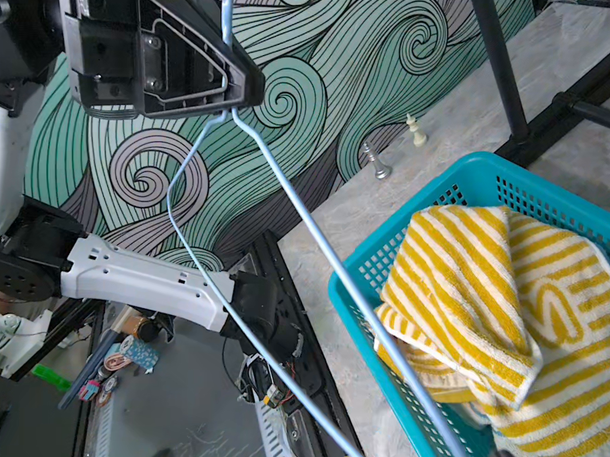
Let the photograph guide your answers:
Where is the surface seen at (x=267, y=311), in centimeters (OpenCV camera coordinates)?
(-5.0, 10.9, 53.6)

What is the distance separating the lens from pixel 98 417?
32.81 inches

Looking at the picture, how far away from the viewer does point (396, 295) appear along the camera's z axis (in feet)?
1.319

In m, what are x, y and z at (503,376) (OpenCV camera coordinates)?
(0.152, 0.106, 0.284)

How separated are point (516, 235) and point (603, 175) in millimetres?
226

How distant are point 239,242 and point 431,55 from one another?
0.542 metres

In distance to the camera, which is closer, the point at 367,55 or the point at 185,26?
the point at 185,26

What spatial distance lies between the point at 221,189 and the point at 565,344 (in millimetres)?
636

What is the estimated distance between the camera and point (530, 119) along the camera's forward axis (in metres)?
0.618

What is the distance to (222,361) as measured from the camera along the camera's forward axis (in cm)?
70.2

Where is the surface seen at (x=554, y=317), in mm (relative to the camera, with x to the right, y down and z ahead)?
(219, 73, 326)

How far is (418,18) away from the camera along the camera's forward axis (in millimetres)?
765

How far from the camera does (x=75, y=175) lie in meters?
0.698

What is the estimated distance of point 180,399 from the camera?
2.322 feet

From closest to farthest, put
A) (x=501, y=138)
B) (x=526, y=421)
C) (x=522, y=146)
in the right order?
(x=526, y=421) → (x=522, y=146) → (x=501, y=138)

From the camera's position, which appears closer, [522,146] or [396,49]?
[522,146]

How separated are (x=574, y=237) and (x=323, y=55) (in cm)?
53.7

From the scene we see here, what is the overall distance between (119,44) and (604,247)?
0.428 metres

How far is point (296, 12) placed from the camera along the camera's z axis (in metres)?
0.690

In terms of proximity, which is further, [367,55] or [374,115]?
[374,115]

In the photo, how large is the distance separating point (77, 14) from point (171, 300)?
0.338 m

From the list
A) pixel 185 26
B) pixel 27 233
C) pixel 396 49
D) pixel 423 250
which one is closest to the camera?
pixel 185 26

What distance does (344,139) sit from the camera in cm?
82.2
